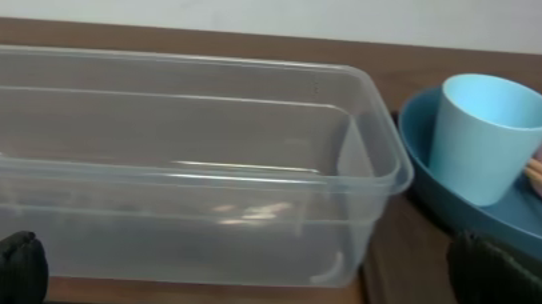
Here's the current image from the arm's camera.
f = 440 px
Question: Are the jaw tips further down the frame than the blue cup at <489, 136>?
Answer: Yes.

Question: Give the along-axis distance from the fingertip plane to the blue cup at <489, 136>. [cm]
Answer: 17.9 cm forward.

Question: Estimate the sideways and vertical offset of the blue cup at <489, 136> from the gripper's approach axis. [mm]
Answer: 164 mm right; 77 mm down.

